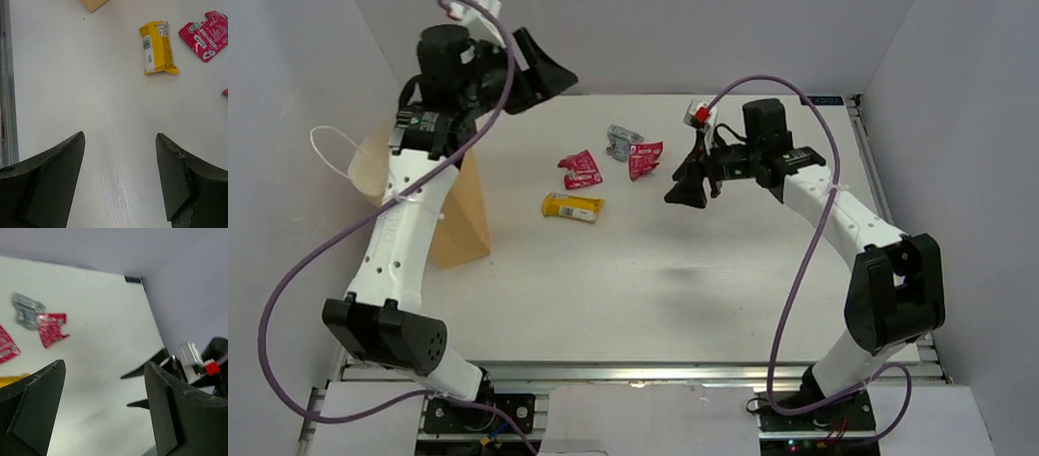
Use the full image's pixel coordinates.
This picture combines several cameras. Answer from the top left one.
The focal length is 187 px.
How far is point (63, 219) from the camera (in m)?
0.104
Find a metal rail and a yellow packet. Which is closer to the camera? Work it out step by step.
Metal rail: at (5, 85), depth ≈ 46.1 cm
Yellow packet: at (156, 47), depth ≈ 36.2 cm
Comparison: 36.2 < 46.1
Closer to the camera: yellow packet
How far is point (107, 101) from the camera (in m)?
0.379
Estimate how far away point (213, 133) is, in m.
0.317
